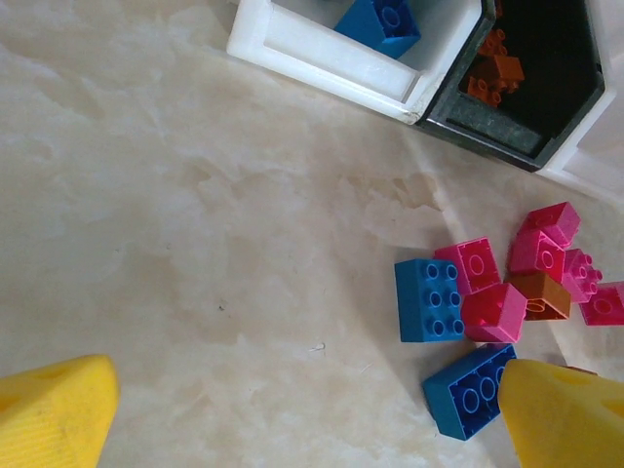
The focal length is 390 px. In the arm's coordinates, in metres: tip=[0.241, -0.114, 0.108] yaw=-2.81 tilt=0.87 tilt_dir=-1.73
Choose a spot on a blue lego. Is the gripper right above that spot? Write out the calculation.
Blue lego: at (462, 392)
Going straight down, the gripper lands at: (204, 363)
Offset right in the image ≈ 0.140 m
Offset up in the image ≈ -0.017 m
Image right, in the arm's axes = (cos(yaw), sin(yaw)) = (cos(-2.81), sin(-2.81)) = (-0.946, -0.326)
Image up, in the arm's axes = (-sin(yaw), cos(yaw)) = (0.326, -0.946)
Move = offset right · image right + offset up · image up = 0.140 · (-0.946, -0.326) + (-0.017) · (0.326, -0.946) = (-0.138, -0.030) m
Goal = tip + move = (0.241, -0.114) + (-0.138, -0.030) = (0.103, -0.144) m
Distance to move = √((-0.138)² + (-0.030)²) = 0.141 m
Lined up (within 0.02 m)? 0.141 ≥ 0.02, so no
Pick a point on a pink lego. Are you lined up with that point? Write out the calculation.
Pink lego: at (473, 257)
Going straight down, the gripper lands at: (204, 363)
Offset right in the image ≈ 0.160 m
Offset up in the image ≈ 0.063 m
Image right, in the arm's axes = (cos(yaw), sin(yaw)) = (cos(-2.81), sin(-2.81)) = (-0.946, -0.326)
Image up, in the arm's axes = (-sin(yaw), cos(yaw)) = (0.326, -0.946)
Move = offset right · image right + offset up · image up = 0.160 · (-0.946, -0.326) + 0.063 · (0.326, -0.946) = (-0.131, -0.112) m
Goal = tip + move = (0.241, -0.114) + (-0.131, -0.112) = (0.110, -0.226) m
Distance to move = √((-0.131)² + (-0.112)²) = 0.172 m
Lined up (within 0.02 m)? 0.172 ≥ 0.02, so no
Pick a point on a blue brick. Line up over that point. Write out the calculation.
Blue brick: at (382, 24)
Going straight down, the gripper lands at: (204, 363)
Offset right in the image ≈ 0.075 m
Offset up in the image ≈ 0.187 m
Image right, in the arm's axes = (cos(yaw), sin(yaw)) = (cos(-2.81), sin(-2.81)) = (-0.946, -0.326)
Image up, in the arm's axes = (-sin(yaw), cos(yaw)) = (0.326, -0.946)
Move = offset right · image right + offset up · image up = 0.075 · (-0.946, -0.326) + 0.187 · (0.326, -0.946) = (-0.010, -0.201) m
Goal = tip + move = (0.241, -0.114) + (-0.010, -0.201) = (0.231, -0.315) m
Distance to move = √((-0.010)² + (-0.201)²) = 0.201 m
Lined up before moving (within 0.02 m)? 0.201 ≥ 0.02, so no
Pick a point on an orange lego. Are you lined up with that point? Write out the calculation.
Orange lego: at (549, 297)
Going straight down, the gripper lands at: (204, 363)
Offset right in the image ≈ 0.217 m
Offset up in the image ≈ 0.040 m
Image right, in the arm's axes = (cos(yaw), sin(yaw)) = (cos(-2.81), sin(-2.81)) = (-0.946, -0.326)
Image up, in the arm's axes = (-sin(yaw), cos(yaw)) = (0.326, -0.946)
Move = offset right · image right + offset up · image up = 0.217 · (-0.946, -0.326) + 0.040 · (0.326, -0.946) = (-0.192, -0.109) m
Goal = tip + move = (0.241, -0.114) + (-0.192, -0.109) = (0.049, -0.223) m
Distance to move = √((-0.192)² + (-0.109)²) = 0.221 m
Lined up (within 0.02 m)? 0.221 ≥ 0.02, so no
